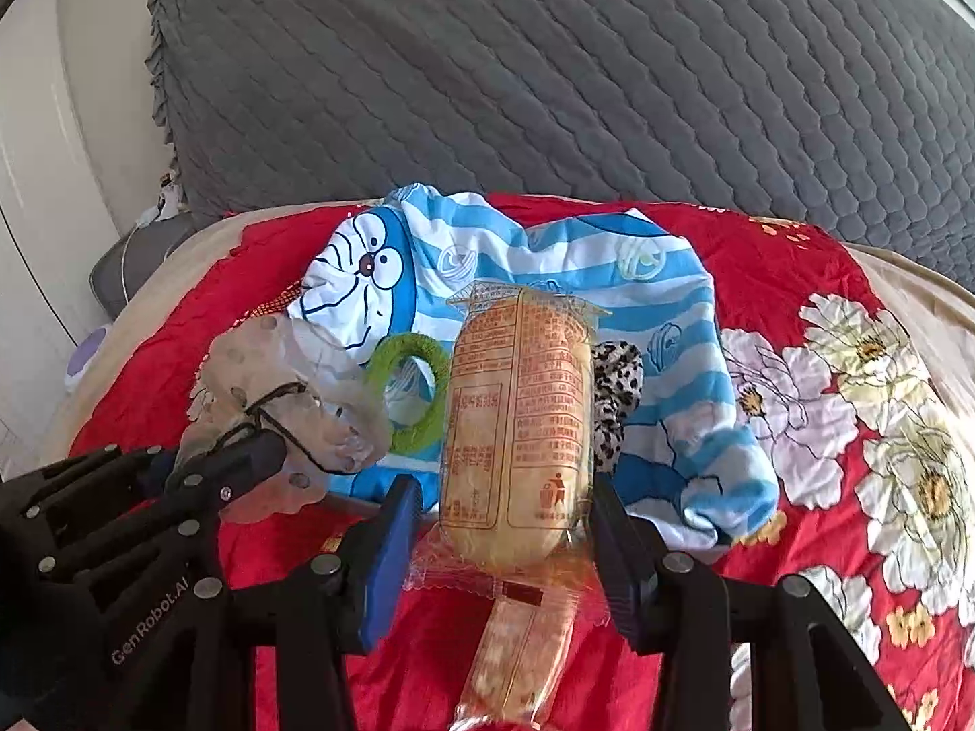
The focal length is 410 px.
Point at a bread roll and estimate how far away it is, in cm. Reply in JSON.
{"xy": [516, 464], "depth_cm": 9.9}
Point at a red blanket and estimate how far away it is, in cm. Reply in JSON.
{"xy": [797, 309], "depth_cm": 30.6}
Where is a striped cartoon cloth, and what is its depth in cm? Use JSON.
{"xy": [692, 470], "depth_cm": 19.7}
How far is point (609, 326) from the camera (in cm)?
31.6
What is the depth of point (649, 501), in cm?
21.7
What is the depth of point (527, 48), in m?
0.401
